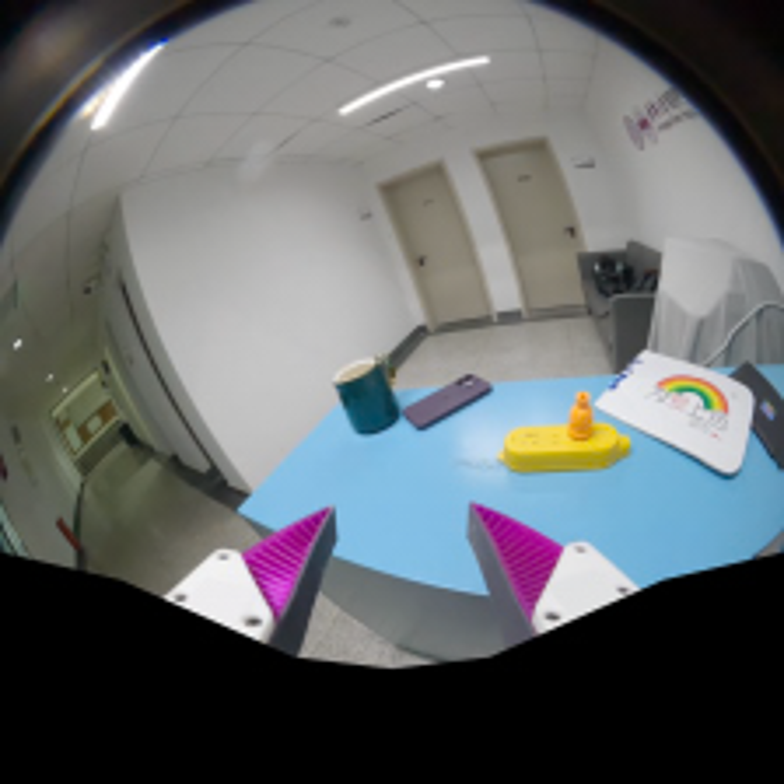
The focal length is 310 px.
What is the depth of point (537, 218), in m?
2.679
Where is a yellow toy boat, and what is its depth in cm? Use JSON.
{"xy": [561, 442], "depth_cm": 32.9}
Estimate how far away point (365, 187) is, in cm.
323.0
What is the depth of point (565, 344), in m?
2.338
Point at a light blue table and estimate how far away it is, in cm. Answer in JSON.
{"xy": [421, 484], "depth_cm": 40.3}
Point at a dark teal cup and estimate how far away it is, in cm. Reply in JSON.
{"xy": [365, 397], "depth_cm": 52.7}
